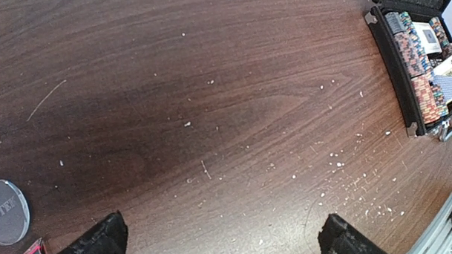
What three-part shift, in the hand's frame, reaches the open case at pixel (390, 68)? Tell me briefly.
Travel 248 mm right, 3 mm up and 242 mm forward.
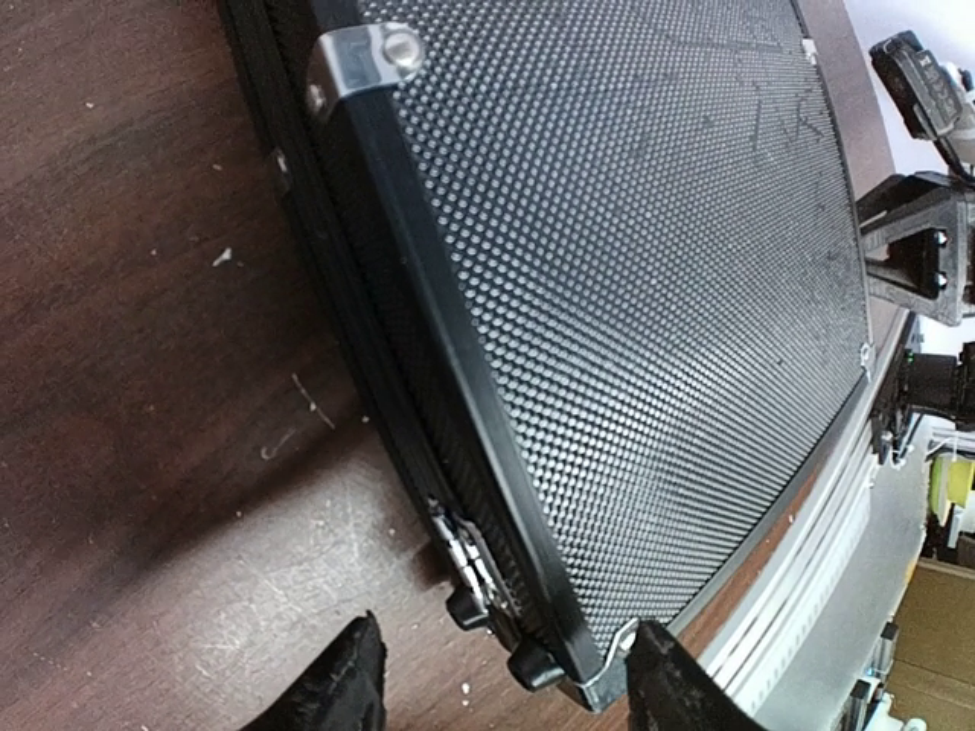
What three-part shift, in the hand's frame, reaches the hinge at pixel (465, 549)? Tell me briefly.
Travel 9 mm left, 5 mm up and 24 mm forward.
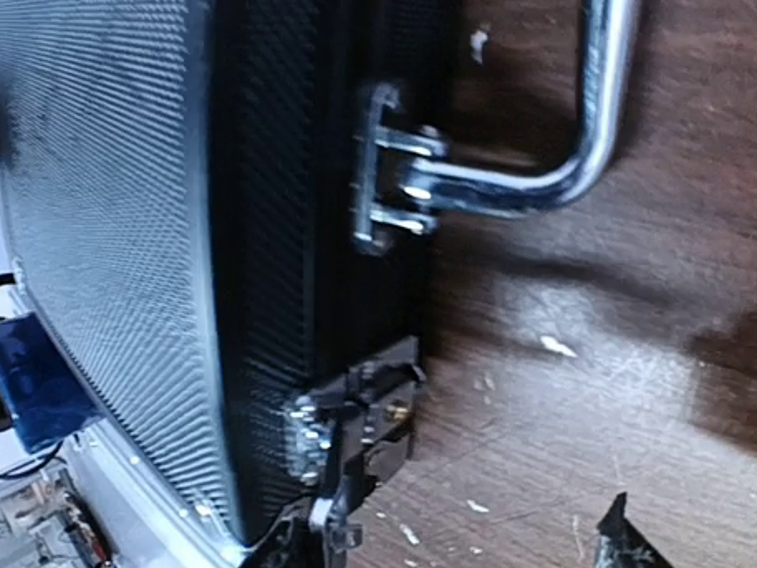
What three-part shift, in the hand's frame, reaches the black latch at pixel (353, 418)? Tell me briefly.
Travel 21 mm left, 7 mm up and 29 mm forward.
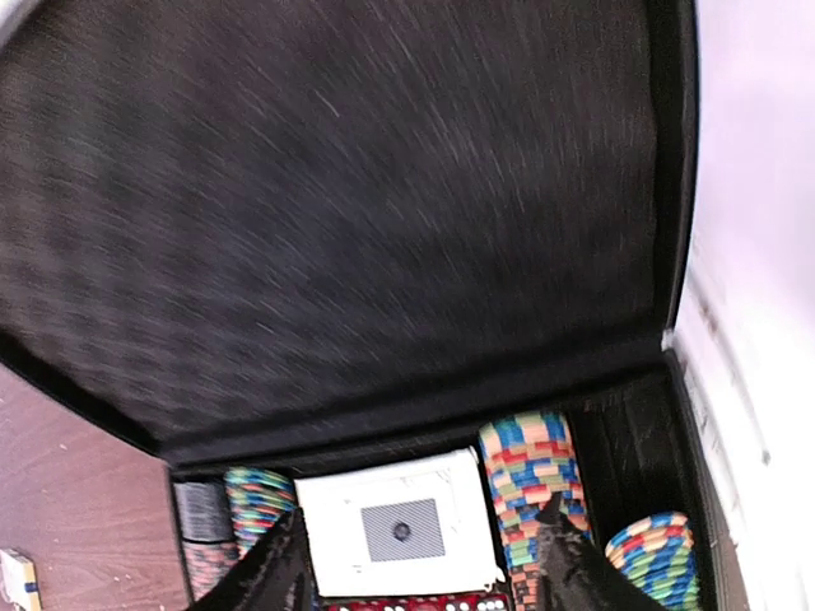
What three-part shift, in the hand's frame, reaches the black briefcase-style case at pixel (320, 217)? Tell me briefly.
Travel 29 mm left, 61 mm up and 60 mm forward.
